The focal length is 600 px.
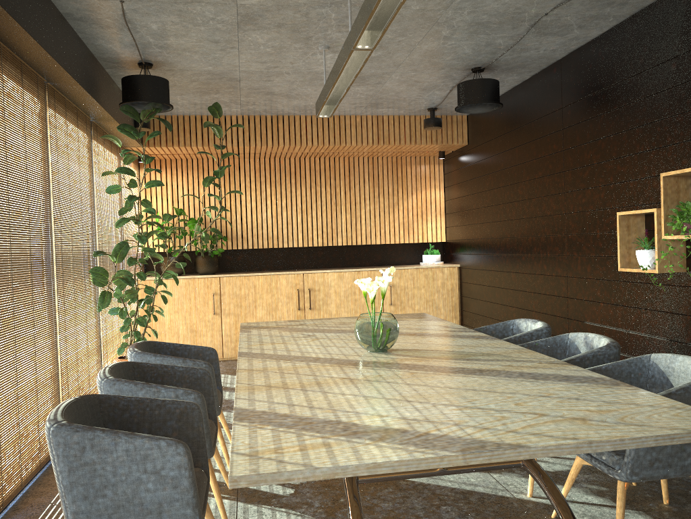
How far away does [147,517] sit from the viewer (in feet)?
8.28

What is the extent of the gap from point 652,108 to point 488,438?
12.8 feet

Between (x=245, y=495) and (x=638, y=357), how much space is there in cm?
262

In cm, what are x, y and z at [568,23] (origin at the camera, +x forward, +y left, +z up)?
(523, -195, 206)

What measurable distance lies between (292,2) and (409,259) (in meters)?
6.08

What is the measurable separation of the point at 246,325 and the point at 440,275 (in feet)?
15.0

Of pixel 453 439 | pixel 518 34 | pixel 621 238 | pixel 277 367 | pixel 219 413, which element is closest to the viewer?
pixel 453 439

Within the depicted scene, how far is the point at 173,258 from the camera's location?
29.1 feet

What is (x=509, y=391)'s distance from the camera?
2.73 m

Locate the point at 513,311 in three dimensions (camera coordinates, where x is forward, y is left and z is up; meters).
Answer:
(7.57, -2.13, -0.65)

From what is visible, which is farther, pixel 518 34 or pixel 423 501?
pixel 518 34

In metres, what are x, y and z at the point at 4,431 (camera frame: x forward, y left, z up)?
(3.85, 2.20, -1.11)

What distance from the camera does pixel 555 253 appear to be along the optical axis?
21.3 feet

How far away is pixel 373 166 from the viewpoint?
32.3 feet

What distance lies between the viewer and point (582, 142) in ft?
19.3

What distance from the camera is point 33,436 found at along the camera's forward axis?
14.3 feet

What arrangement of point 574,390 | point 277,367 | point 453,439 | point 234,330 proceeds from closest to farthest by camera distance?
point 453,439 → point 574,390 → point 277,367 → point 234,330

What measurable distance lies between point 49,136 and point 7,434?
2441 millimetres

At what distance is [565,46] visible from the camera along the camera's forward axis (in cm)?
585

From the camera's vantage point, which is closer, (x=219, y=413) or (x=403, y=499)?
(x=403, y=499)

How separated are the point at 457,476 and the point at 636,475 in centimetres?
146

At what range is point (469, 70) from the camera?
6.56 m

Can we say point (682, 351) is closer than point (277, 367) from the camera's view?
No
